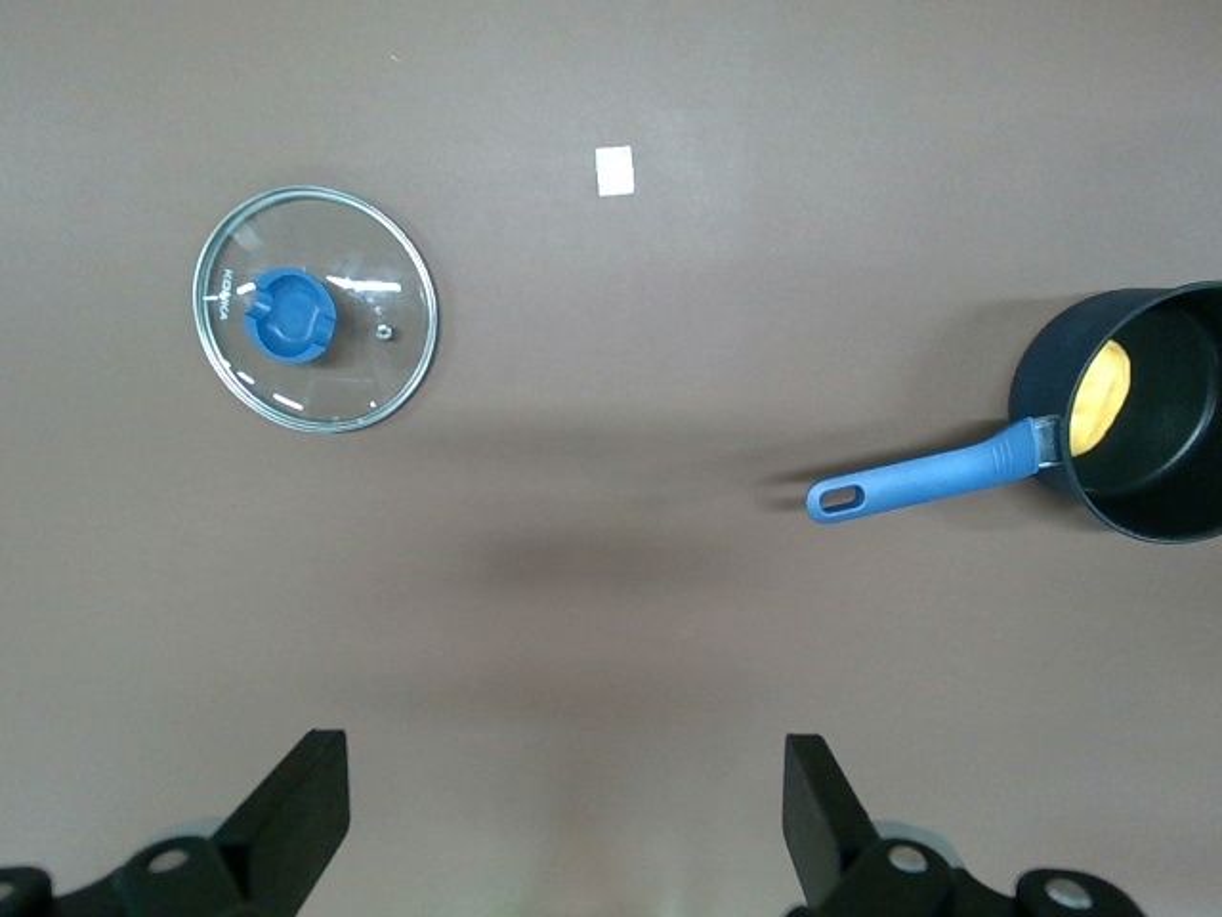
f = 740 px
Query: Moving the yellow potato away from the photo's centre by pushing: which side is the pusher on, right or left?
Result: Left.
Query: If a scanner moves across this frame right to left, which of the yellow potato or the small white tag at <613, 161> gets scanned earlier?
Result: The yellow potato.
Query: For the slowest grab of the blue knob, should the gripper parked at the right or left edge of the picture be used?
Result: Right.
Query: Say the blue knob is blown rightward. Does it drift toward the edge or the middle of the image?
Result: The middle.
